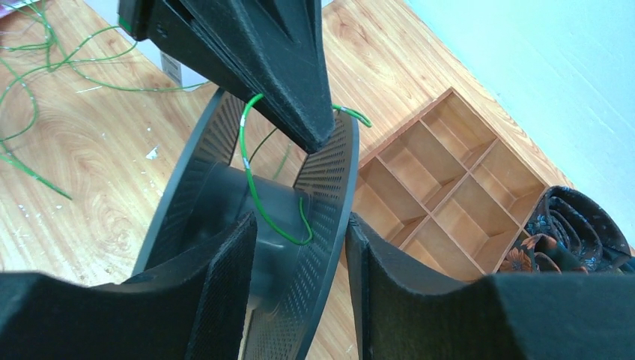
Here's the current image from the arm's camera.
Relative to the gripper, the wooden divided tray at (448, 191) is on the right.
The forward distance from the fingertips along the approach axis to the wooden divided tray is 13.7 centimetres.
